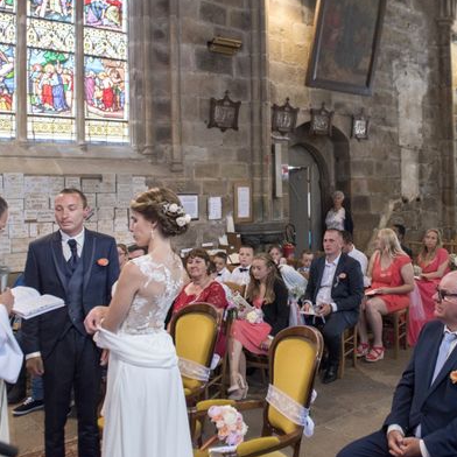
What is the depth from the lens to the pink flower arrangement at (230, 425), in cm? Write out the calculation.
Edge pixels: (219, 405), (237, 446)
Physical span parallel to the image plane: about 19.8 cm
Span in the image = sqrt((237 - 219)^2 + (446 - 405)^2) = 45 px
Focal length: about 620 px
Distance from the camera = focal length * physical span / span in the image = 620 * 19.8 / 45 = 272.8 cm
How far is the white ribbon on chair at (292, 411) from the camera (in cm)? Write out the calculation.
Edge pixels: (267, 388), (314, 429)
Physical span parallel to the image plane: about 30.5 cm
Span in the image = sqrt((314 - 267)^2 + (429 - 388)^2) = 62 px
Distance from the camera = focal length * physical span / span in the image = 620 * 30.5 / 62 = 305.0 cm
